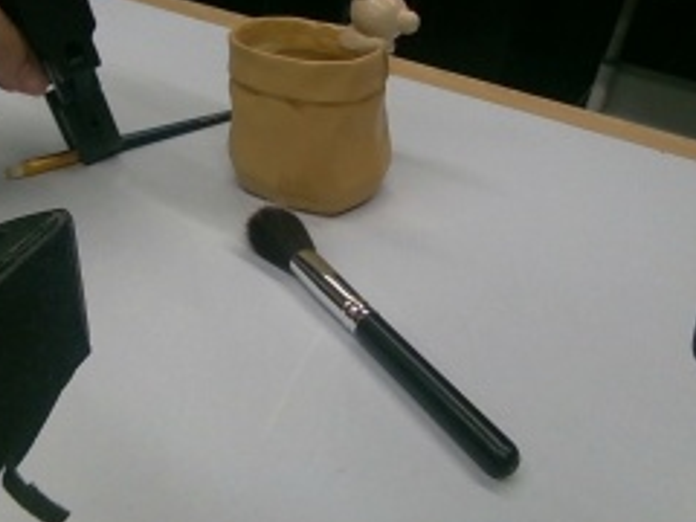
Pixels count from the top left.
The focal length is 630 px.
teleop here, will the cup at (x=305, y=85) fit between the pads at 17 cm open?
yes
Kindly provide the distance between the brush handle at (x=477, y=436) and the cup at (x=305, y=85). I need it in centimetres. Round it.
approx. 16 cm
For this image, determine the depth of the cup at (x=305, y=85). I need it in centimetres. Round it.
approx. 28 cm
